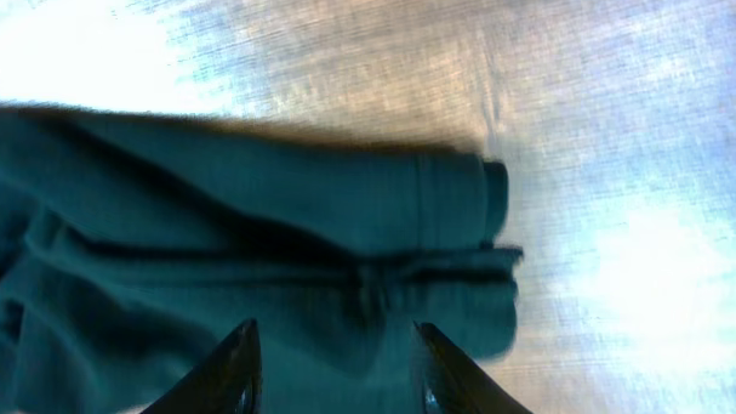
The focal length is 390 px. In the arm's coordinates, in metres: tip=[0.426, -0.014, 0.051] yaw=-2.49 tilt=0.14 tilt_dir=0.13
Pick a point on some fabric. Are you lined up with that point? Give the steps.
Fabric: at (152, 232)
Going straight down, the gripper lands at: (361, 242)
Error right in the picture ≈ -0.078 m
Error up in the picture ≈ 0.002 m
Picture right, in the arm's axes = (cos(yaw), sin(yaw)) = (cos(-2.49), sin(-2.49)) = (-0.795, -0.606)
Picture up, in the arm's axes = (-sin(yaw), cos(yaw)) = (0.606, -0.795)
Move = error right · picture right + error up · picture up = -0.078 · (-0.795, -0.606) + 0.002 · (0.606, -0.795) = (0.063, 0.046) m
Target = tip + move = (0.426, -0.014) + (0.063, 0.046) = (0.489, 0.032) m
Distance to move = √(0.063² + 0.046²) = 0.078 m
Lined up (within 0.02 m)? 0.078 ≥ 0.02, so no
